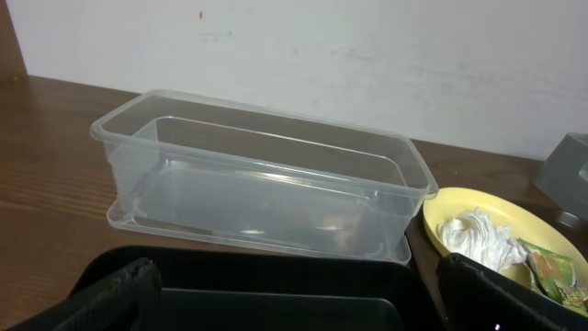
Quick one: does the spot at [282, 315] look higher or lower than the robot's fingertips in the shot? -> Lower
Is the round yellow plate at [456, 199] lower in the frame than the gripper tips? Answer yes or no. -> No
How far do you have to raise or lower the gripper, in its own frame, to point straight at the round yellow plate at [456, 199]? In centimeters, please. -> 15.8 down
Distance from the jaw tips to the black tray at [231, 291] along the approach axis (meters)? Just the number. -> 0.117
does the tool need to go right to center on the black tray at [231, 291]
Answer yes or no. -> No
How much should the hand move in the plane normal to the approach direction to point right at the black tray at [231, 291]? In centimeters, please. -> 5.6 left, 14.3 down
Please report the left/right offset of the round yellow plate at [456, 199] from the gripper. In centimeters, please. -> 23.0 right
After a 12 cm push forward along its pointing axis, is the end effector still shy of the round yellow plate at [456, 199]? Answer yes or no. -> Yes
